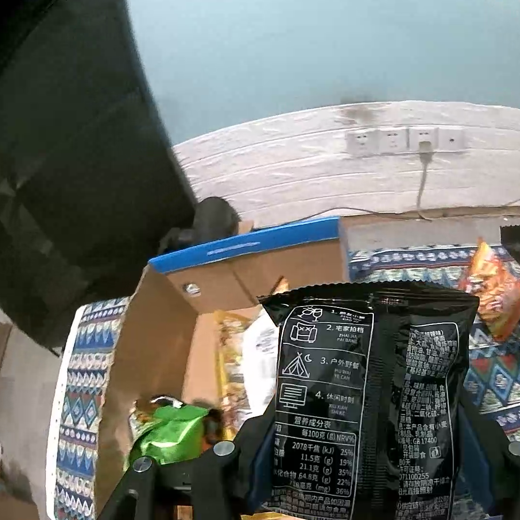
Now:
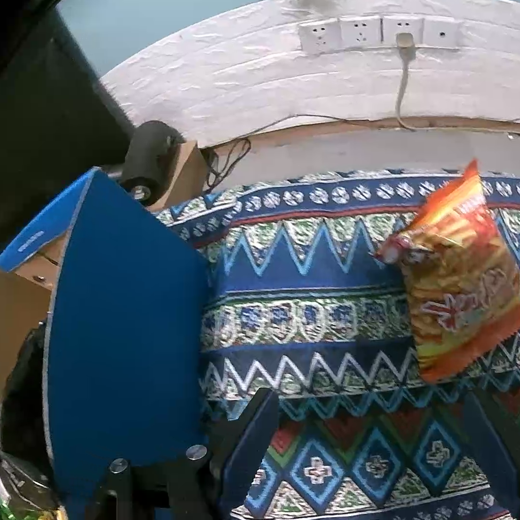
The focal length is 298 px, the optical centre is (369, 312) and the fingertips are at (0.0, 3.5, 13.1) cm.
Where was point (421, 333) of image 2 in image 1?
[488, 320]
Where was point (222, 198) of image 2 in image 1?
[358, 255]
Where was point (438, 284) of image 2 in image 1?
[490, 294]
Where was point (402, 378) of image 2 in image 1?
[489, 341]
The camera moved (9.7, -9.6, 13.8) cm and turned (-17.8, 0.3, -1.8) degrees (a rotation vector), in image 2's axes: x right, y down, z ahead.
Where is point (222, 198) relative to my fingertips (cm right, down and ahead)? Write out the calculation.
Match in image 1: (358, 255)
Lens distortion: too large to triangulate
Depth ≈ 18.9 cm
Right of the camera ≈ -10.8 cm
Down from the camera ≈ -8.4 cm
Offset = (right, down, depth) - fingertips = (-10.8, -8.4, 18.9) - (0.0, 3.5, 13.1) = (-10.8, -11.9, 5.8) cm
Is that point where the fingertips would close? no
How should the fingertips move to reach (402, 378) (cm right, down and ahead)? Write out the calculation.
Match in image 1: (489, 341)
Lens distortion: small
Corrected for the turn = (489, 341) rotated by (17.8, -0.3, 1.8) degrees = (490, 251)
Disparity in y = 251 - 378 = -127 px
Pixels from centre = 251 - 312 = -61 px
Depth = (focal length × move down - pixels from centre × move ahead) / disparity = (298 × (-9.6) - (-61) × 13.8) / (-127) = (-2860.8 - (-841.8)) / (-127) = -2019 / (-127) = 15.9 cm
Right of the camera = (x - centre x) × depth / focal length = (402 - 369) × 15.9 / 298 = 1.8 cm
Down from the camera = (y - centre y) × depth / focal length = (378 - 312) × 15.9 / 298 = 3.5 cm
Offset = (right, down, depth) - fingertips = (1.8, 3.5, 15.9) - (0.0, 3.5, 13.1) = (1.8, 0.0, 2.8) cm
Is that point where the fingertips would close? no
